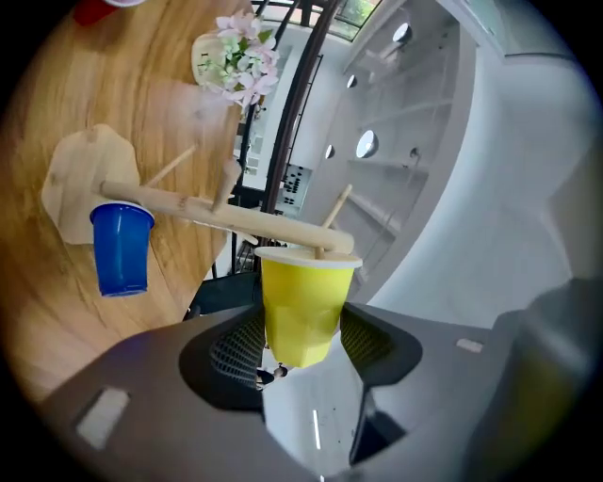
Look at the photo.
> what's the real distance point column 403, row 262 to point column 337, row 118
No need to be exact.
About 6.3 m.
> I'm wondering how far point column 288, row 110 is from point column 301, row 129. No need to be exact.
About 5.8 m.
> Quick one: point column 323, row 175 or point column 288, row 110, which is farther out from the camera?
Point column 323, row 175.
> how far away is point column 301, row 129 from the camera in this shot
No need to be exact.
About 5.0 m.
